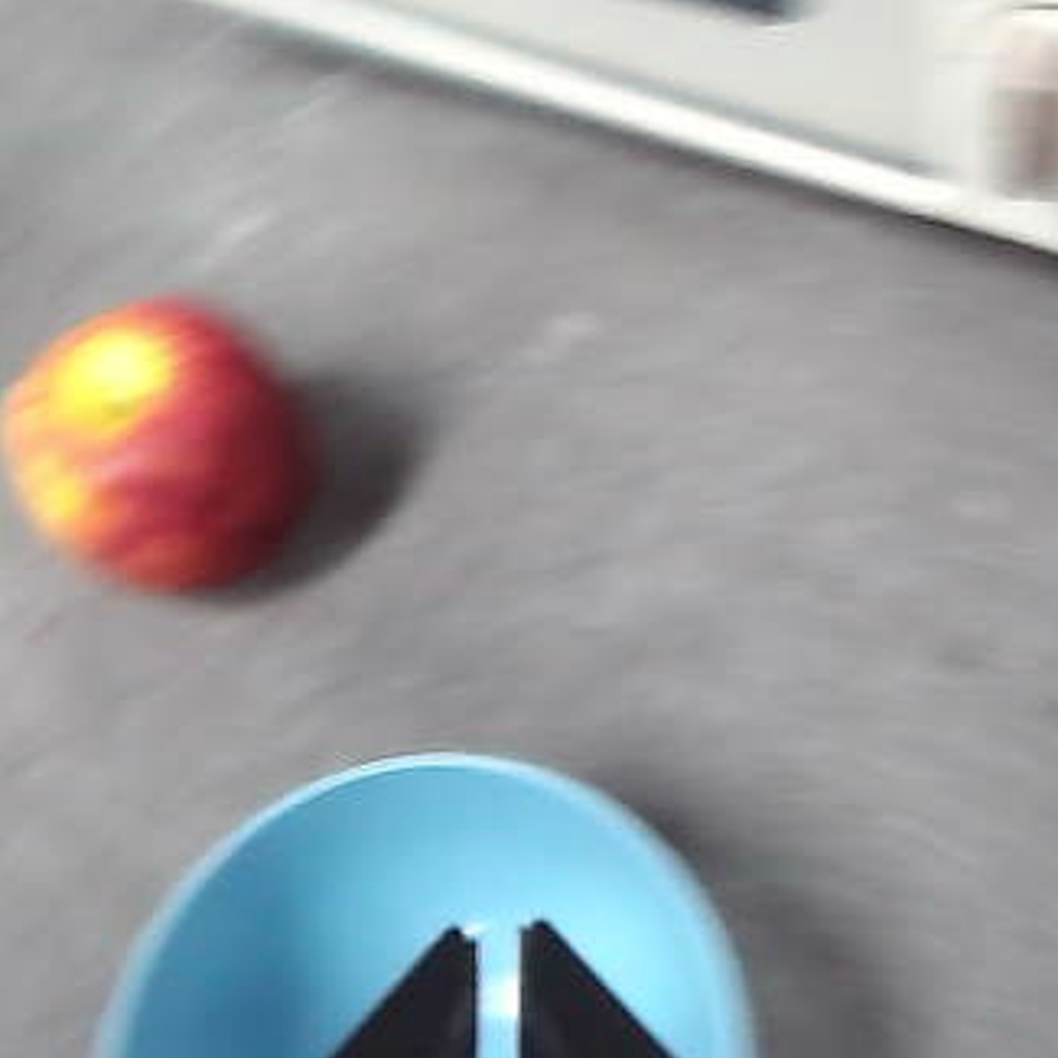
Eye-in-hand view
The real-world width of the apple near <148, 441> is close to 0.069 metres.
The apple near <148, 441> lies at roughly 0.352 metres from the camera.
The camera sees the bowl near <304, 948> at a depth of 0.314 metres.
